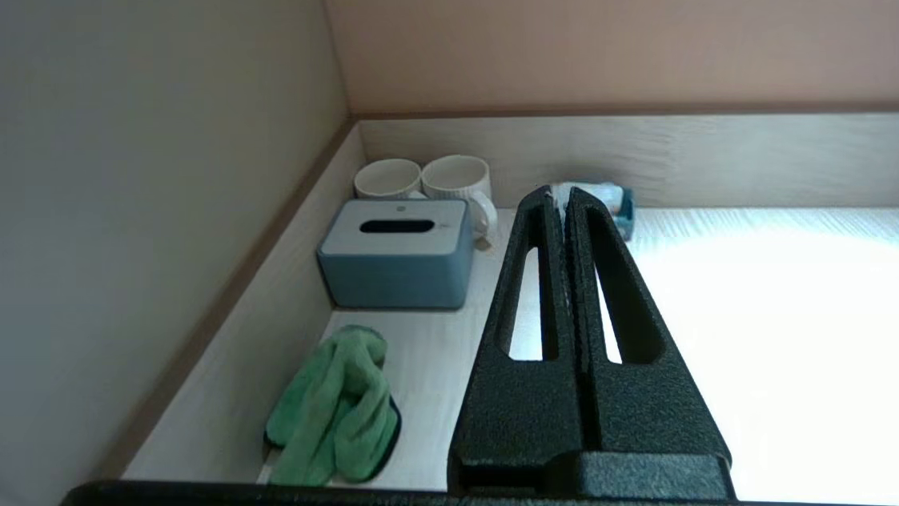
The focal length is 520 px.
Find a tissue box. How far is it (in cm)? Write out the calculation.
Location: (395, 248)
Edges: (395, 200), (395, 307)
Span in pixels = 307 - 200 = 107 px
Physical span ≈ 13.1 cm
Distance = focal length × physical span / span in pixels = 520 × 13.1 / 107 = 63.7 cm
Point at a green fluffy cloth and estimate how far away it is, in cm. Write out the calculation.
Location: (331, 424)
Edges: (273, 411), (391, 401)
Span in pixels = √((391 - 273)² + (411 - 401)²) = 118 px
Physical span ≈ 11.4 cm
Distance = focal length × physical span / span in pixels = 520 × 11.4 / 118 = 50.2 cm
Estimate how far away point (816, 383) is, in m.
0.521
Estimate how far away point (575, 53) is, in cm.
65.2
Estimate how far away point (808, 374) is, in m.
0.530
